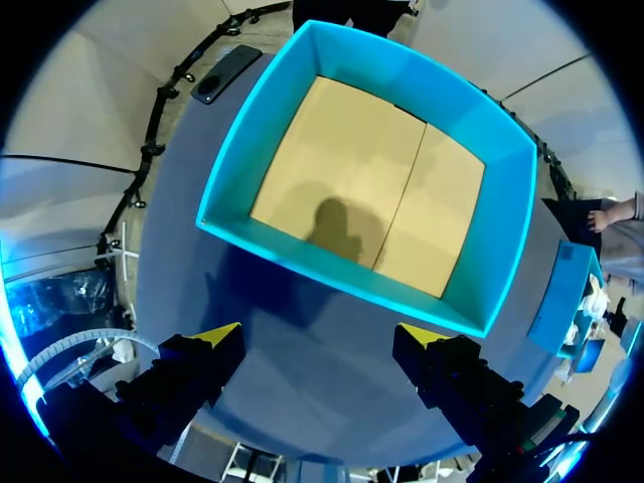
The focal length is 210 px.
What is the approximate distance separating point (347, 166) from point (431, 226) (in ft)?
0.554

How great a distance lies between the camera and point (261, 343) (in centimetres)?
35.6

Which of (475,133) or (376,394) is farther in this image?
(376,394)

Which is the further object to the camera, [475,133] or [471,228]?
[471,228]

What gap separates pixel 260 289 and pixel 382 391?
0.338m

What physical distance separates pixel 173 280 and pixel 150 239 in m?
0.101

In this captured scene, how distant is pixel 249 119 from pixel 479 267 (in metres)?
0.367

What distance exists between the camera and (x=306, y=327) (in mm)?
349

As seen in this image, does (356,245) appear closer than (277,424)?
Yes

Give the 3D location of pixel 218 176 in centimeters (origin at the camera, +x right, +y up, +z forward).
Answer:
(-10.1, 7.0, 18.8)

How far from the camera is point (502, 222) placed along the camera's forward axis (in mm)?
229

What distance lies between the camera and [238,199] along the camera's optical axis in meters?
0.259

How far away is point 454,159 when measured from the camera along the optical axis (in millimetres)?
302

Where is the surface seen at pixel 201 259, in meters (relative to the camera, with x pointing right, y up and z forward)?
(-0.212, -0.023, 0.339)

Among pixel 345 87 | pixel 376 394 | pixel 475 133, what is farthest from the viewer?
pixel 376 394

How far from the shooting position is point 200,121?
30.6cm

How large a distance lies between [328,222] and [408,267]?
0.149 meters

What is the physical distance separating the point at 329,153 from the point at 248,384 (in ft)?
1.578

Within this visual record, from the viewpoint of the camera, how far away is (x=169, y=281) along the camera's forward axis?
34.8 centimetres

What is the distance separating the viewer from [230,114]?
30.5 cm

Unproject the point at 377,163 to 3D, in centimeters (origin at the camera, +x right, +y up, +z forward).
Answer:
(9.1, 13.1, 30.9)

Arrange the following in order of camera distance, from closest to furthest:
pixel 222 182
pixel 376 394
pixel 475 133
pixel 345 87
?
pixel 222 182 → pixel 475 133 → pixel 345 87 → pixel 376 394

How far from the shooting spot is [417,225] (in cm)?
32.0
